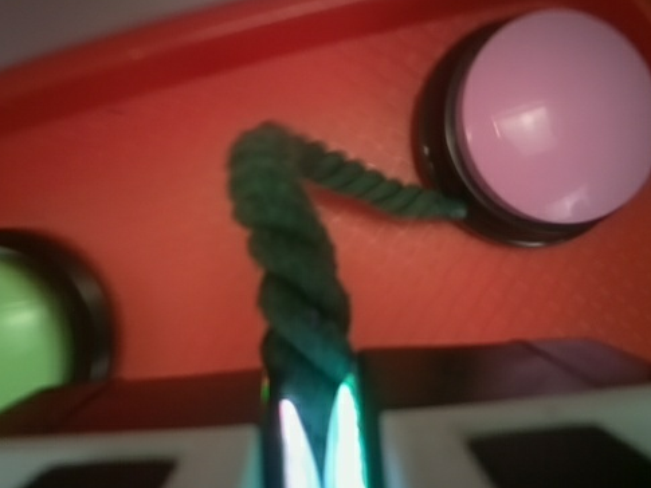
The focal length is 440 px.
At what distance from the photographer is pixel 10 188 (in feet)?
0.559

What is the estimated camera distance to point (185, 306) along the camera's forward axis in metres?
0.176

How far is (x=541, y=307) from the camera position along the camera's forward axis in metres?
0.182

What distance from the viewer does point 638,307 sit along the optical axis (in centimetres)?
18.3

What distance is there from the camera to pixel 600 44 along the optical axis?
135 millimetres

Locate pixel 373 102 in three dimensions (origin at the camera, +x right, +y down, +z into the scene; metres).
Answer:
(0.018, -0.054, 0.169)

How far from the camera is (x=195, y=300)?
0.177 m

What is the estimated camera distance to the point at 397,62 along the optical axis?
0.554 feet

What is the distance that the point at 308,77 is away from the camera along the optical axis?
169 millimetres

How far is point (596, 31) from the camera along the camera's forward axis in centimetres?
13.5
